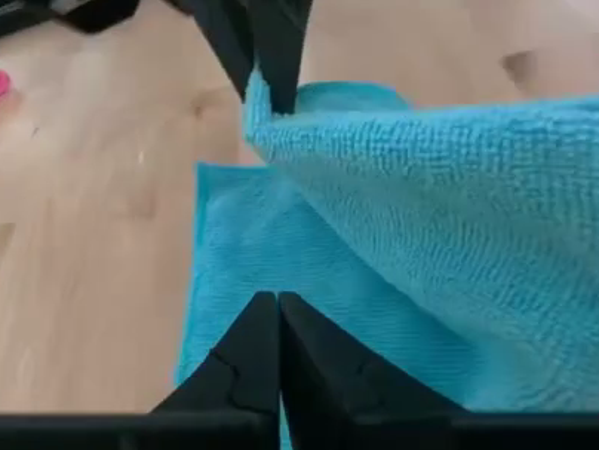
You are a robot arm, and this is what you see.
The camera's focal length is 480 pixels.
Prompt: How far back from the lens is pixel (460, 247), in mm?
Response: I'd estimate 127 millimetres.

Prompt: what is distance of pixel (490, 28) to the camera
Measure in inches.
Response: I'd estimate 11.0 inches.

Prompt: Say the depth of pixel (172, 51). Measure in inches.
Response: Pixel (172, 51) sits about 13.8 inches away.

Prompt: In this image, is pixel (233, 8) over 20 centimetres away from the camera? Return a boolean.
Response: False

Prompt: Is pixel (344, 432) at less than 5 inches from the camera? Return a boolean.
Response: True

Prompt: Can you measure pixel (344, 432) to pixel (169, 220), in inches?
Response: They're about 7.6 inches apart.

